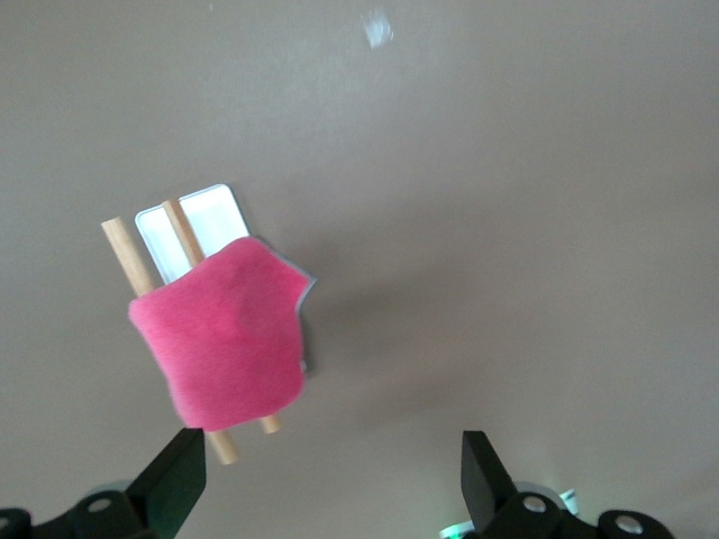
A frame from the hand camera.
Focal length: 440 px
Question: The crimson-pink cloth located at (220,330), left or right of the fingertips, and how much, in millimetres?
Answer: 115 mm to the left, more or less.

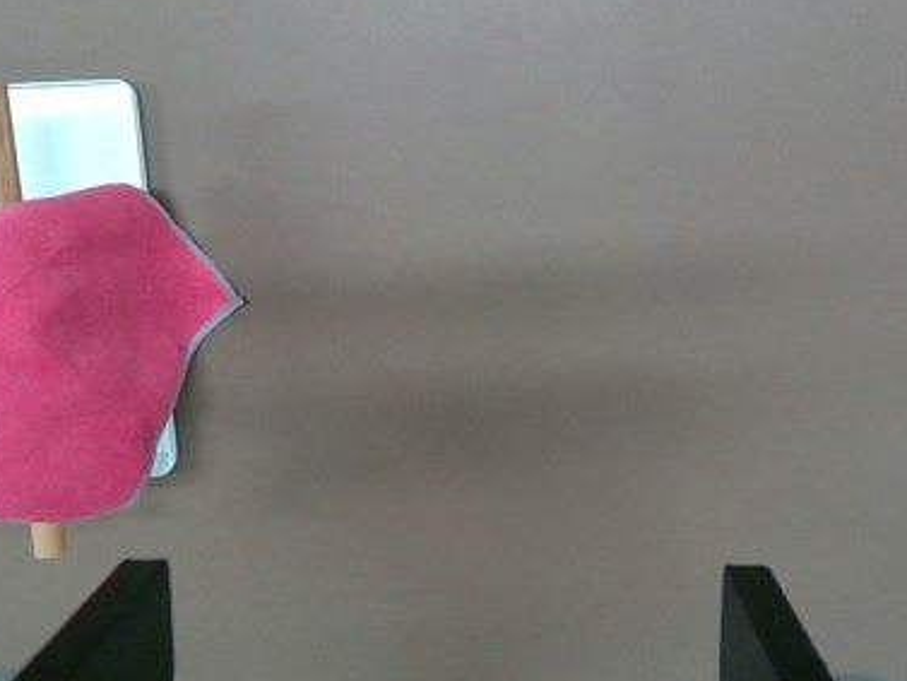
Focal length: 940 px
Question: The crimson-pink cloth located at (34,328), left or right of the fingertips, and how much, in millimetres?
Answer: 220 mm to the left, more or less.

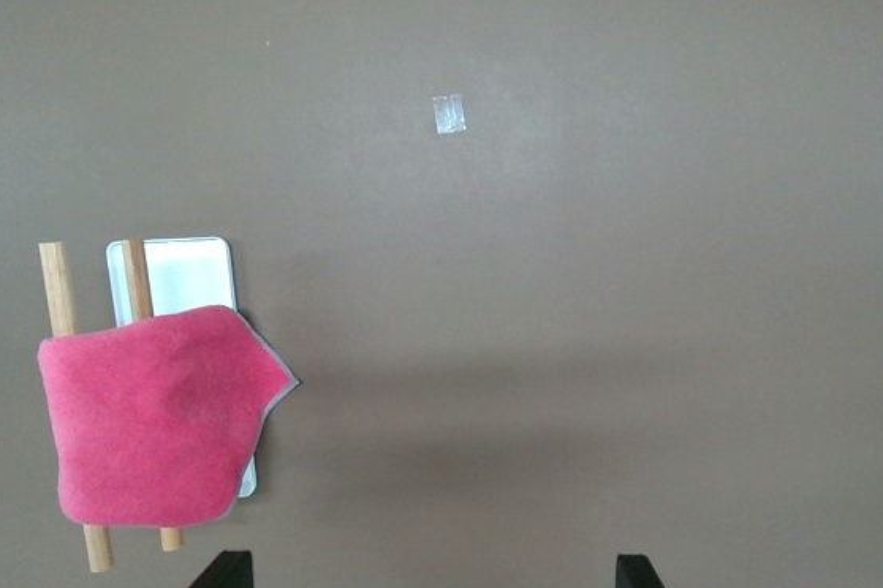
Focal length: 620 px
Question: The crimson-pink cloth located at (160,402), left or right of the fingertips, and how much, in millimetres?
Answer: 223 mm to the left, more or less.

